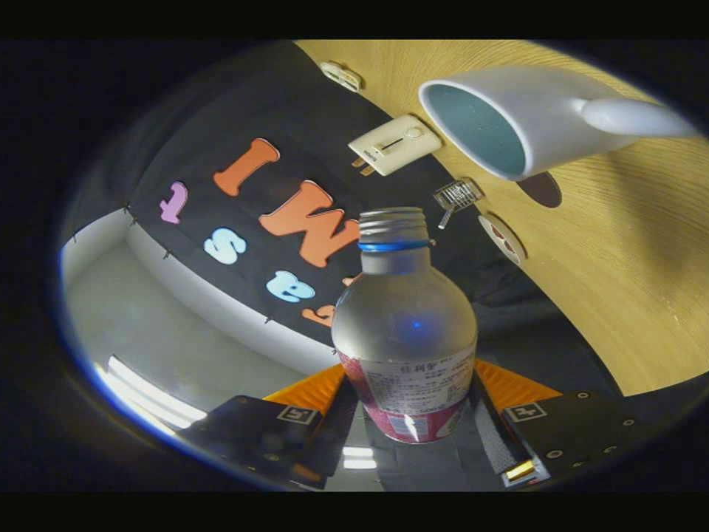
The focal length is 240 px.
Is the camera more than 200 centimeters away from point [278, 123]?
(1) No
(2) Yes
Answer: (1)
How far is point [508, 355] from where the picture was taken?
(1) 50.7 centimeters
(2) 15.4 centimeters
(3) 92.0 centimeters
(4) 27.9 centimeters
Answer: (3)
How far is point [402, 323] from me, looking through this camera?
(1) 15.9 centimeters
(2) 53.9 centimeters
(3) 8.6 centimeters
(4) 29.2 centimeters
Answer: (3)
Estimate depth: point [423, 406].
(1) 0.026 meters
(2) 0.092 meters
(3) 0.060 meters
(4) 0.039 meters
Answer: (2)
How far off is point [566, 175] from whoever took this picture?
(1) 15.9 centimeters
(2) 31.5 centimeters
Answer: (1)
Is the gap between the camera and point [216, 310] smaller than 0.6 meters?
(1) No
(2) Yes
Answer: (1)
